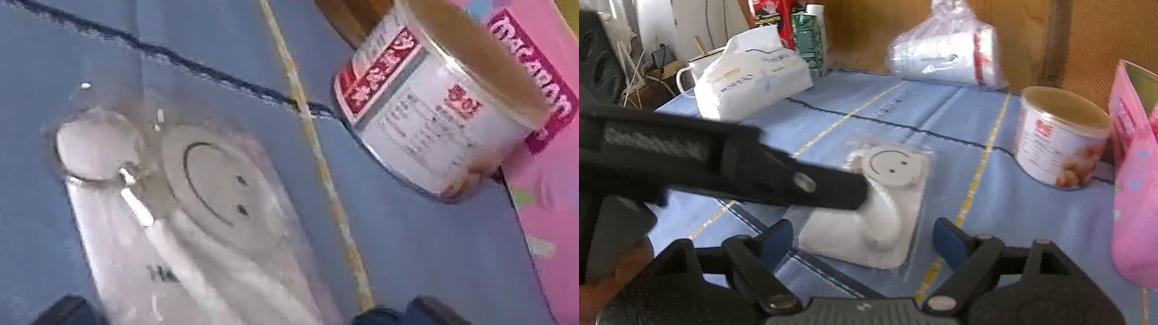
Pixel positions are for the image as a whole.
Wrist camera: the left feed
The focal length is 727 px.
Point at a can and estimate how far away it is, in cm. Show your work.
Position in the image: (428, 108)
Endpoints: (366, 37), (505, 159)
Size in the image = sqrt((505 - 366)**2 + (159 - 37)**2) = 185 px
Actual size ~ 7.5 cm
Depth = focal length * actual size / size in the image = 727 * 7.5 / 185 = 29.5 cm
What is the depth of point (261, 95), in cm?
27.4
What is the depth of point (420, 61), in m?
0.270
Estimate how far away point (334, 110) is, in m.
0.297
